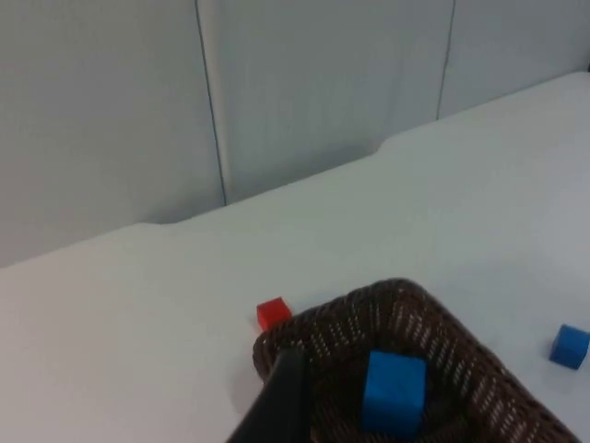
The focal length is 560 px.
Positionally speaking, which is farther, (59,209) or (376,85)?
(376,85)

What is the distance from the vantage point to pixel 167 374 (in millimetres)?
581

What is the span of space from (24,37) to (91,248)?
0.893 feet

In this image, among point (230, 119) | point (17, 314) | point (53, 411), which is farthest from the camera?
point (230, 119)

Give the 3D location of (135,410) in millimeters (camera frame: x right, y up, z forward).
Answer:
(-157, -172, 550)

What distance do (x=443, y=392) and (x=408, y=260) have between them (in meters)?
0.199

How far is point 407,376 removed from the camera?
49.3 cm

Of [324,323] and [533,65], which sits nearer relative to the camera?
[324,323]

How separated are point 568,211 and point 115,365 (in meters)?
0.606

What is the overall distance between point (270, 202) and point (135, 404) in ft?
1.146

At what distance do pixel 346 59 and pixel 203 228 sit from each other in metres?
0.312

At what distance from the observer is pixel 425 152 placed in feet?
2.950

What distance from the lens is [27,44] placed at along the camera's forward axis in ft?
1.898

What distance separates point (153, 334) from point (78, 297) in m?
0.115

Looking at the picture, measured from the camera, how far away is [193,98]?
2.335 feet

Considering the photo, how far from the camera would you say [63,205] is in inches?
27.84

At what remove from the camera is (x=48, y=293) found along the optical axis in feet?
2.222

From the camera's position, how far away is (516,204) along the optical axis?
31.02 inches

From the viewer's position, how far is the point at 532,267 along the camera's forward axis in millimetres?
690

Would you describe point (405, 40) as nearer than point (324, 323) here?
No

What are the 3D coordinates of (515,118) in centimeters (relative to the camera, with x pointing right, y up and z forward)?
(37.2, 19.4, 97.6)

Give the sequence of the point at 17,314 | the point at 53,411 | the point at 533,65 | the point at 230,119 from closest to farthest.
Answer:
the point at 53,411 → the point at 17,314 → the point at 230,119 → the point at 533,65

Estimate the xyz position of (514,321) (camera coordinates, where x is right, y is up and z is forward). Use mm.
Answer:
(237, -98, 624)
